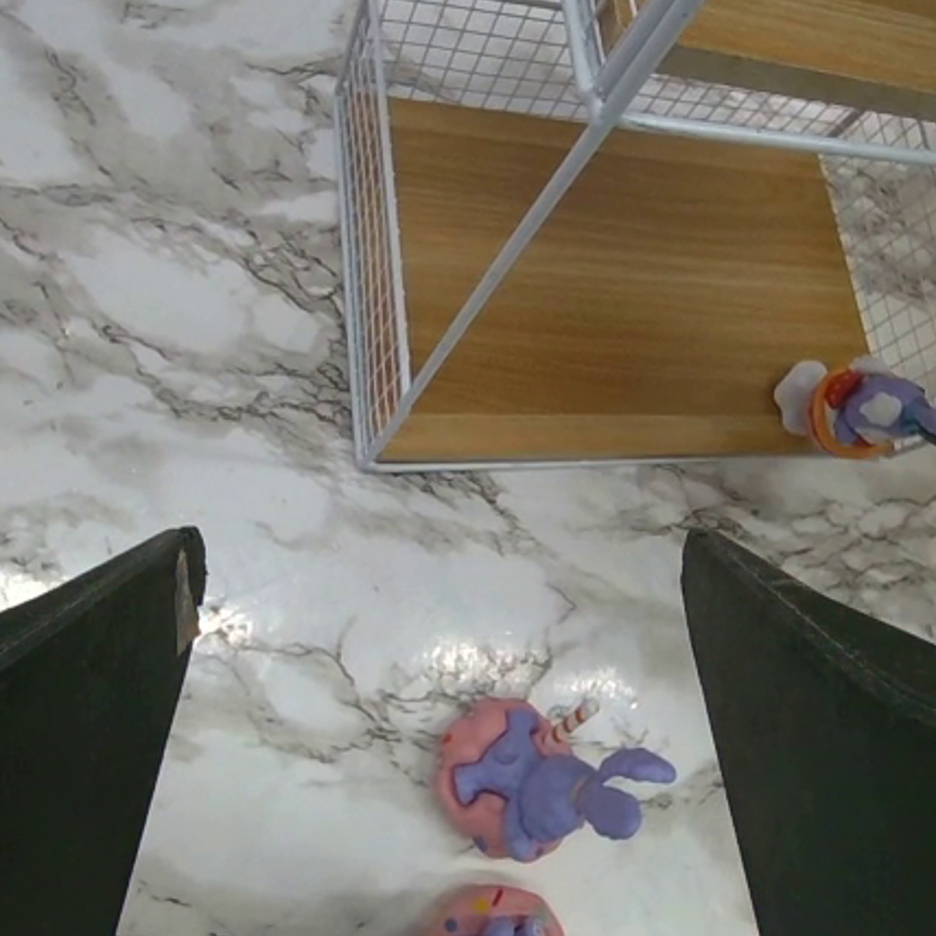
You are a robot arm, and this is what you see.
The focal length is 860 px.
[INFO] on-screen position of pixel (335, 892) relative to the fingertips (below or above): below
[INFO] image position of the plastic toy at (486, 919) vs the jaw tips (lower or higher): lower
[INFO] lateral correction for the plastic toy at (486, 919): right
